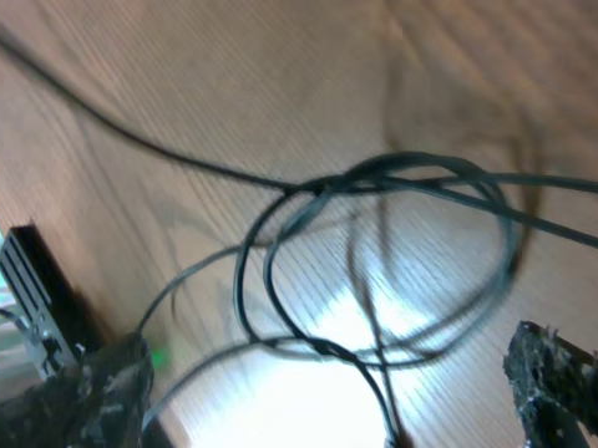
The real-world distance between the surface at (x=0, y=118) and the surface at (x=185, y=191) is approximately 31.0 centimetres.
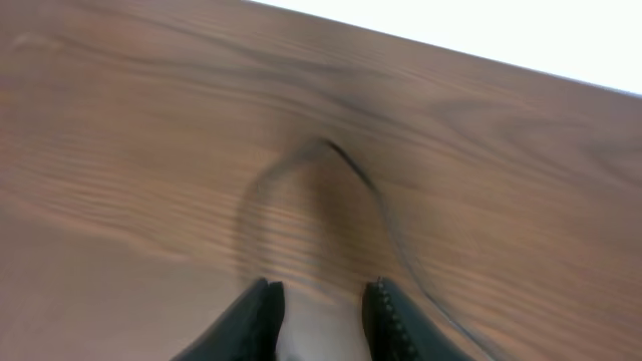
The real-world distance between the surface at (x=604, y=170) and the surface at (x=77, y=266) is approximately 60.6 centimetres.
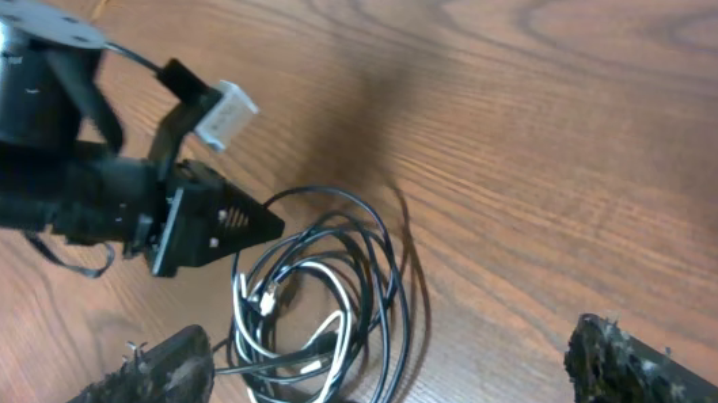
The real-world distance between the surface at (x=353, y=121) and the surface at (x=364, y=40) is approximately 9.8 centimetres.
